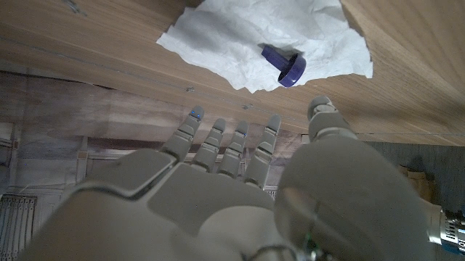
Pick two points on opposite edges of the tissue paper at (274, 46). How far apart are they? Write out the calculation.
Physical size ≈ 23.2 cm
Edges: (163, 46), (366, 46)
Size in pixels = 366 − 163 = 203 px
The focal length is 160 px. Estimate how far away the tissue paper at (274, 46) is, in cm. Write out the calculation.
Distance = focal length × physical size / size in pixels = 160 × 23.2 / 203 = 18.3 cm
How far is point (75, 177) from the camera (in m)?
0.537
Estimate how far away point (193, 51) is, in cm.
21.3
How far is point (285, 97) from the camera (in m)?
0.350
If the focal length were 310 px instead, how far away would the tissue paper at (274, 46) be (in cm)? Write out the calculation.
Distance = focal length × physical size / size in pixels = 310 × 23.2 / 203 = 35.4 cm
